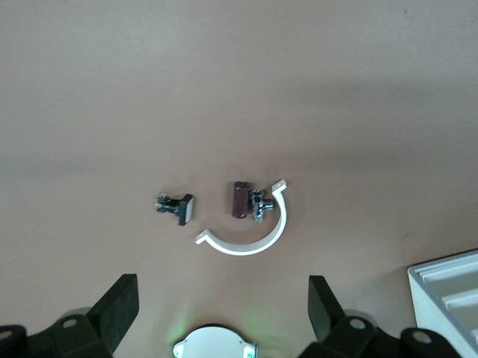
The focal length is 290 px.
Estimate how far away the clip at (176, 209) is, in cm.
50.9
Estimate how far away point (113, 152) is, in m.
0.494
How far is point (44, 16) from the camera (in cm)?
41.4
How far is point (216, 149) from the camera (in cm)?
49.1
